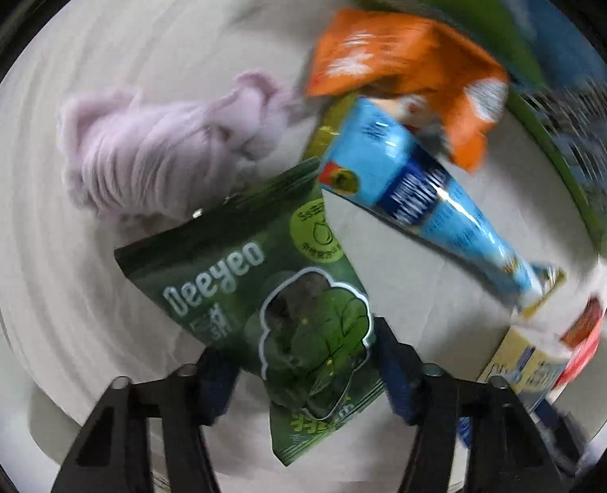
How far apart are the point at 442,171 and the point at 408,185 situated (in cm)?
2.1

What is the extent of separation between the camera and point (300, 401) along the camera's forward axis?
0.291 feet

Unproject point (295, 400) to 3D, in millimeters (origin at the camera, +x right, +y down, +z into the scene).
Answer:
(-4, 64, 88)

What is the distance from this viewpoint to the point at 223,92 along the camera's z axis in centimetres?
10.5

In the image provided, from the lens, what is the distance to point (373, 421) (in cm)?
15.2

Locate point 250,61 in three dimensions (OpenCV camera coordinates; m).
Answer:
(-0.028, -0.099, 0.102)

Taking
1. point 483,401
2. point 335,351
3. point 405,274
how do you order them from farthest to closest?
point 405,274
point 335,351
point 483,401

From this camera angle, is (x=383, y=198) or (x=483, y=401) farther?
(x=383, y=198)

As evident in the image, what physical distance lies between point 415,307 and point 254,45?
0.177 meters

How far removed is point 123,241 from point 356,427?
0.690 feet

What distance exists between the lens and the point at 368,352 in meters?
0.096

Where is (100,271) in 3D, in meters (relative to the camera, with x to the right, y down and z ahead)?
(-0.132, 0.015, 0.118)

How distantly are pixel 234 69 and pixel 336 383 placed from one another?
16.1 centimetres

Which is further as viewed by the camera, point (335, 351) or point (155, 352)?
point (155, 352)

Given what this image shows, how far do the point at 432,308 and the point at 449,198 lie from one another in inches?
2.76

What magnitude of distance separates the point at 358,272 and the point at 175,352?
12.2 cm

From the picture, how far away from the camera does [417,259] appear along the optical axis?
0.415 ft

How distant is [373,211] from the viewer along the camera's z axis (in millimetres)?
115

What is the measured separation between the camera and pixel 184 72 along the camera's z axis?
100 millimetres

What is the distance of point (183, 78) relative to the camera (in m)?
0.101

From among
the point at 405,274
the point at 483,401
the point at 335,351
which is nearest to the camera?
the point at 483,401

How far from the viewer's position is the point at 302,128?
0.111 m
